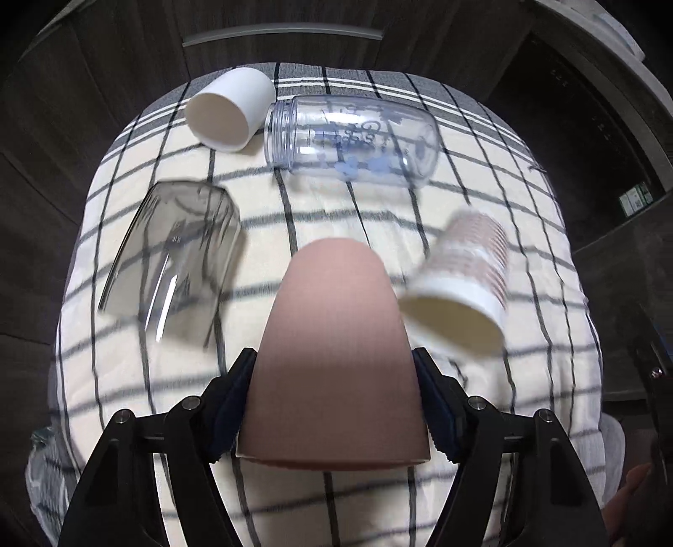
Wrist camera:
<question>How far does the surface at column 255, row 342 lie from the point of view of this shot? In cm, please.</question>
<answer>15.9 cm.</answer>
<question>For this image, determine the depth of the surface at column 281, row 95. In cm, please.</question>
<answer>23.2 cm.</answer>
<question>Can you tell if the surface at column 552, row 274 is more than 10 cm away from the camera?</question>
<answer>Yes.</answer>
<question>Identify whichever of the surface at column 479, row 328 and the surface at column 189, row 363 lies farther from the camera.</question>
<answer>The surface at column 189, row 363.</answer>
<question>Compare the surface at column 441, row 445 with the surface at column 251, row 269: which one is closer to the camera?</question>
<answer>The surface at column 441, row 445.</answer>
